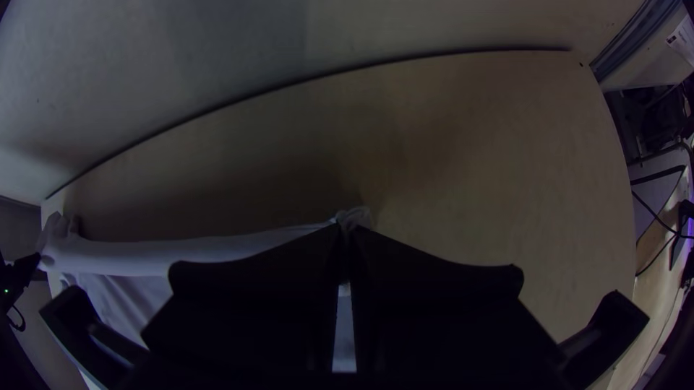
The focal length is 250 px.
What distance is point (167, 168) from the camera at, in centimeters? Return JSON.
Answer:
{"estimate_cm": 20.1}
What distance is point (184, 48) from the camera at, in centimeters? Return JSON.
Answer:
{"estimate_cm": 14.5}
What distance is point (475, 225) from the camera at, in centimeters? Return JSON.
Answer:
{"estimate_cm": 16.2}
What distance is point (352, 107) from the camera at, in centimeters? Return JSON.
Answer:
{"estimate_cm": 19.2}
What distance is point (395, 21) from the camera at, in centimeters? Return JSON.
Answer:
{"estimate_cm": 16.8}
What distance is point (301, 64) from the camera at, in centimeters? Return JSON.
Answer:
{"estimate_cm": 20.1}
